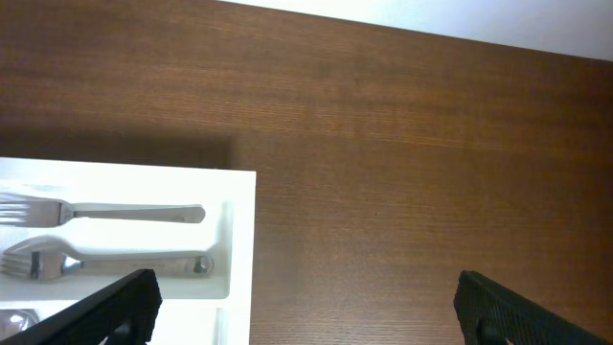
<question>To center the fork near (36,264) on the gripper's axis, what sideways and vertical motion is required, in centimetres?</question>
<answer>Left by 25.3cm / down by 13.0cm.</answer>
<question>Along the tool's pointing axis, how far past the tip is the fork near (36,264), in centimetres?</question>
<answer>Approx. 15.4cm.</answer>
